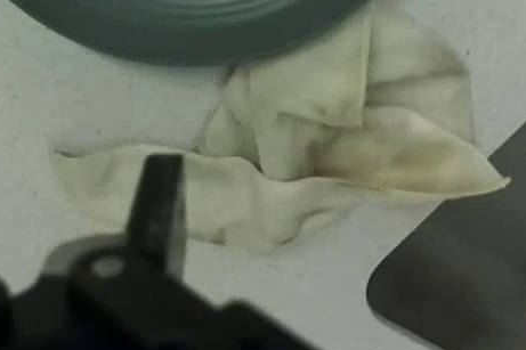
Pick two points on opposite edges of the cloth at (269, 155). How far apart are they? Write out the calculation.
True size ≈ 24.1 cm
Edges: (95, 218), (470, 83)
Size in the image = sqrt((470 - 95)^2 + (218 - 83)^2) = 399 px
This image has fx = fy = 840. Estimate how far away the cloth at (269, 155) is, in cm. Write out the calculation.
Depth = focal length * true size / size in the image = 840 * 24.1 / 399 = 50.7 cm
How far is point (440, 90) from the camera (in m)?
0.49
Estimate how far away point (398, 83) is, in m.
0.49
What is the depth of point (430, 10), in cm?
47.4
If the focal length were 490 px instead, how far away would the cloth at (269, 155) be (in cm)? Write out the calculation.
Depth = focal length * true size / size in the image = 490 * 24.1 / 399 = 29.6 cm
